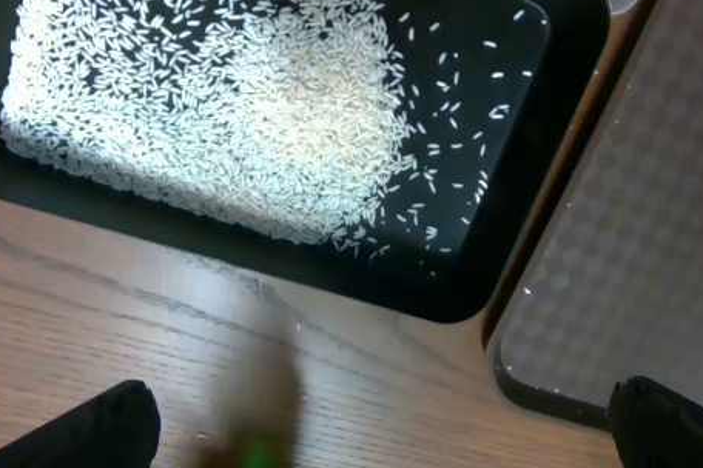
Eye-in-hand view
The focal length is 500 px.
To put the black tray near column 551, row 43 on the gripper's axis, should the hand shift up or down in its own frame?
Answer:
Shift up.
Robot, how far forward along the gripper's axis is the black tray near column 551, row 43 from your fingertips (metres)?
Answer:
0.218 metres from the fingertips.
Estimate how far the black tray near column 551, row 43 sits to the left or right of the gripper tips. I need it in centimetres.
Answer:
Just about 9.3 centimetres right.
